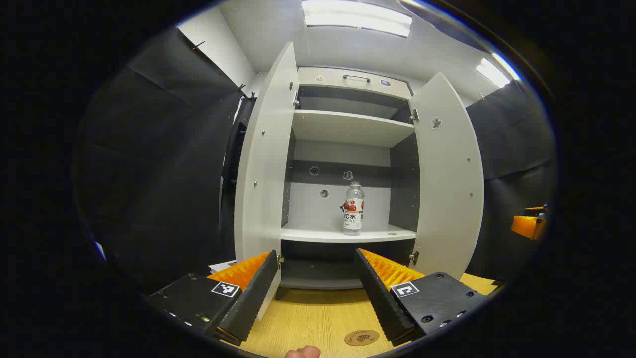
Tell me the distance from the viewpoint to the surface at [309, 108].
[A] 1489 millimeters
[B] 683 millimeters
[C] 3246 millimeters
[B] 683 millimeters

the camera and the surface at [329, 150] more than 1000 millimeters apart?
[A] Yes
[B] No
[B] No

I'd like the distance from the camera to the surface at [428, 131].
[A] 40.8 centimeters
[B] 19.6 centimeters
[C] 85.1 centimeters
[A] 40.8 centimeters

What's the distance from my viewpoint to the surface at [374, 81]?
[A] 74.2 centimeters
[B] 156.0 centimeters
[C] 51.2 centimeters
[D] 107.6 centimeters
[C] 51.2 centimeters

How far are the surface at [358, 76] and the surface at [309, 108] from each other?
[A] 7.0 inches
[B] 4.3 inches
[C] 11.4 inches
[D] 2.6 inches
[C] 11.4 inches

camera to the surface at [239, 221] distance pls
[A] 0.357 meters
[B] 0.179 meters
[B] 0.179 meters

